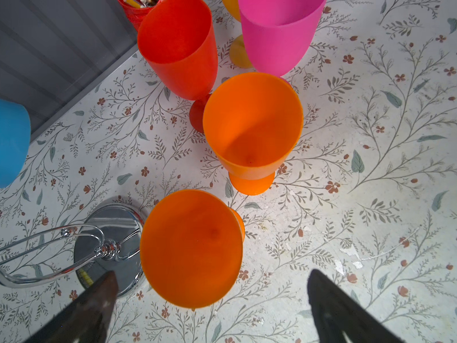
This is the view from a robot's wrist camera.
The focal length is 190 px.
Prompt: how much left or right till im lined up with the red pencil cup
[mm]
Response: Left: 95mm

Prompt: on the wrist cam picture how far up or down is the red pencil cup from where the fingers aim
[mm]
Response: Up: 146mm

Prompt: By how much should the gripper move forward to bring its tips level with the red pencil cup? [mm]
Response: 249mm

